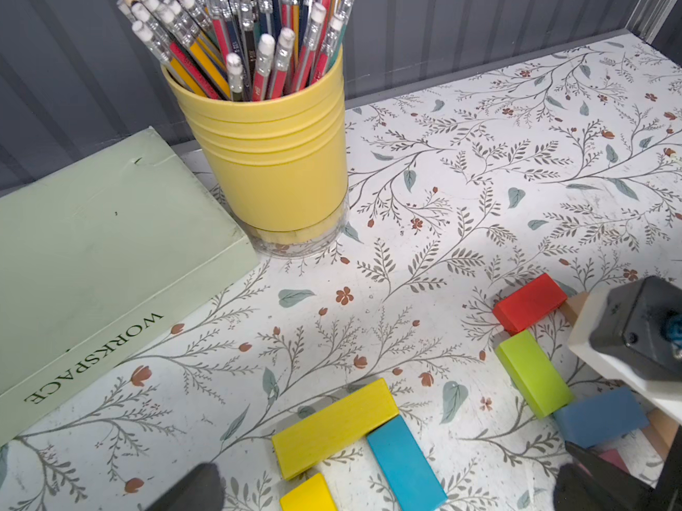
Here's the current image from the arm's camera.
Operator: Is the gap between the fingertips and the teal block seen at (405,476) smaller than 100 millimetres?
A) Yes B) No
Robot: B
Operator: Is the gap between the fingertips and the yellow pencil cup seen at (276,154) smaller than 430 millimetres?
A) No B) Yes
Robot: B
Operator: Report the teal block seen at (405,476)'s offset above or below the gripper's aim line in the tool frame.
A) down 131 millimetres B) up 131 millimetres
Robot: A
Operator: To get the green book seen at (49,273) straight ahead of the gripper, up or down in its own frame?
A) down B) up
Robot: A
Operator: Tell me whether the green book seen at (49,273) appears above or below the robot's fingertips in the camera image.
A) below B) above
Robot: B
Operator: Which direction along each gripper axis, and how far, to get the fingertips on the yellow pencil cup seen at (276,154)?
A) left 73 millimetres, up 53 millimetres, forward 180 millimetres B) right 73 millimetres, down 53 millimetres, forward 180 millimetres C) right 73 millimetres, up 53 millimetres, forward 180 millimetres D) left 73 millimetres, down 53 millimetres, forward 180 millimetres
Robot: A
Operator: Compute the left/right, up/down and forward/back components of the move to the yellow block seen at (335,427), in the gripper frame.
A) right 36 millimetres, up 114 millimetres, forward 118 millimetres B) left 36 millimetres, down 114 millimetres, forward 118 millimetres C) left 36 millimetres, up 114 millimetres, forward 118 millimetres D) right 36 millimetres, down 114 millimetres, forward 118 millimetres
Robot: B
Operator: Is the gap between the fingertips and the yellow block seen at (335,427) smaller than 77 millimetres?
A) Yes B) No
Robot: B
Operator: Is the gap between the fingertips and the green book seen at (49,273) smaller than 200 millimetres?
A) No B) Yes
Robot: A
